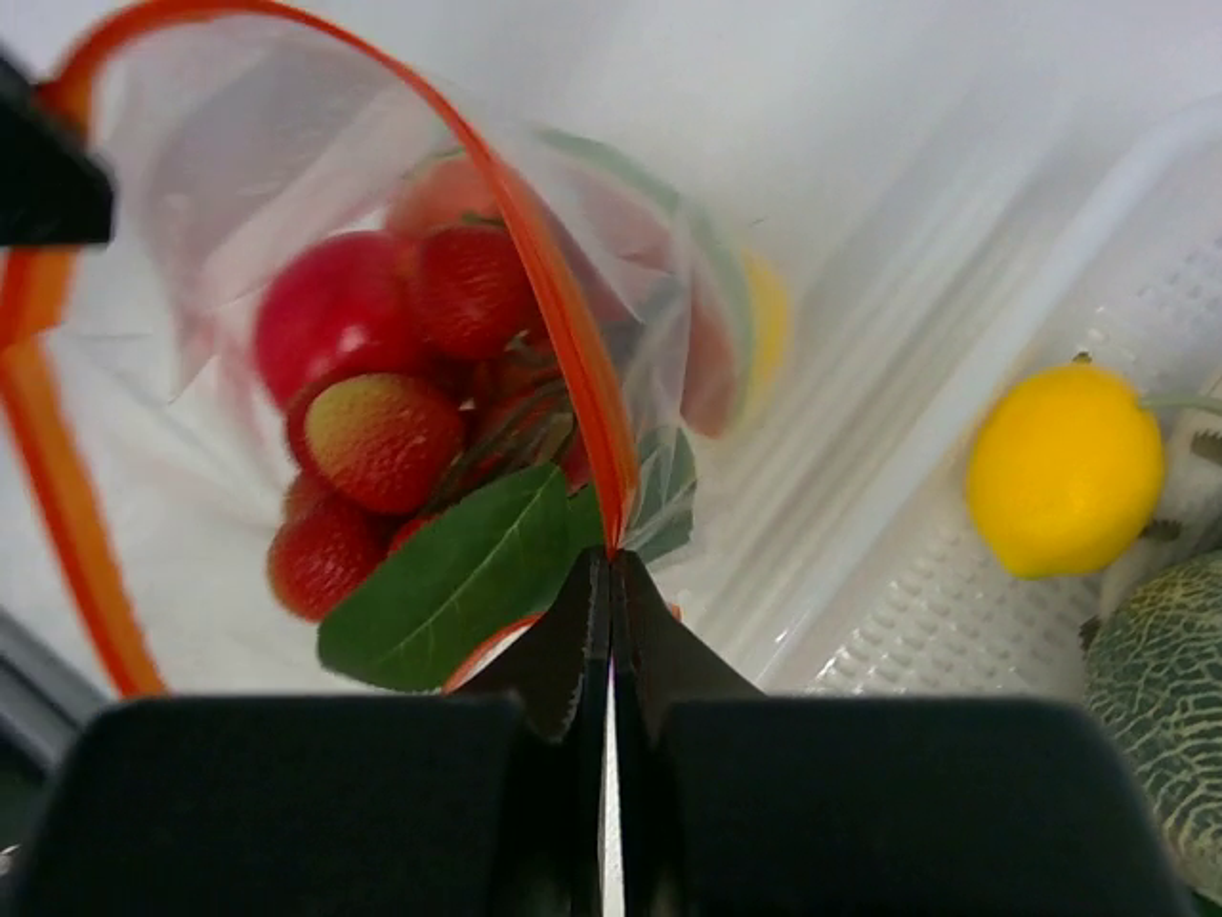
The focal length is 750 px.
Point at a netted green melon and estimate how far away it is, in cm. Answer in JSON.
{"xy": [1156, 654], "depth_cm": 24.0}
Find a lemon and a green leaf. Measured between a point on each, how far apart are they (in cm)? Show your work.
Lemon: at (1066, 467), depth ≈ 28.0 cm
Green leaf: at (482, 568), depth ≈ 17.1 cm
Difference across the image ≈ 20.1 cm
Depth difference = 28.0 − 17.1 = 10.9 cm
Straight-line distance = √(difference across the image² + depth difference²) = √(20.1² + 10.9²) = 22.9 cm
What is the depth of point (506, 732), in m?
0.037
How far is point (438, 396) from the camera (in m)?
0.213
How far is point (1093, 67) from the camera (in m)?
0.350
